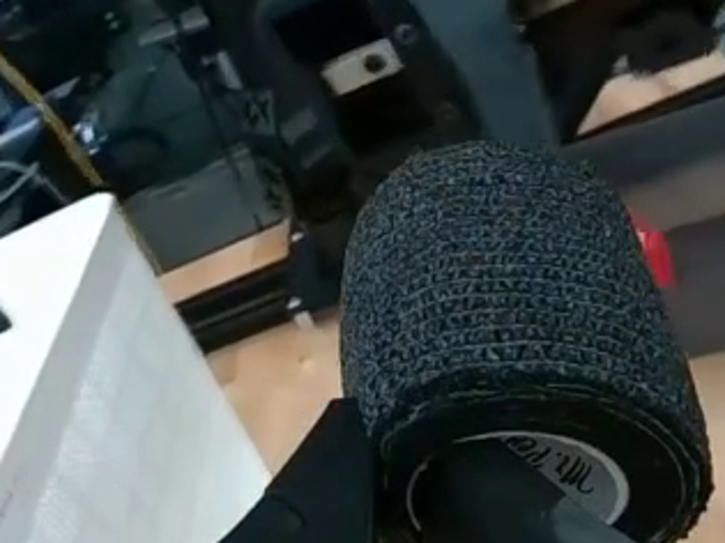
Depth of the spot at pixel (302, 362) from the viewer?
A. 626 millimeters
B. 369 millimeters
A. 626 millimeters
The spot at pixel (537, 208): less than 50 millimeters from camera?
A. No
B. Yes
A. No
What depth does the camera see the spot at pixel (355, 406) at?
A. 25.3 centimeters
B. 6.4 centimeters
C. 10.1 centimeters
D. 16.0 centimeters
C. 10.1 centimeters
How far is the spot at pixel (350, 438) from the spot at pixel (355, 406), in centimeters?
1.1 centimeters
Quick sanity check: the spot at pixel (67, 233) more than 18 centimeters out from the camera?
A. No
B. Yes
B. Yes
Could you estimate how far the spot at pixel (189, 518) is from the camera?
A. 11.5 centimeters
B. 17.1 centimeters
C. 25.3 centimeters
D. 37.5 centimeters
D. 37.5 centimeters
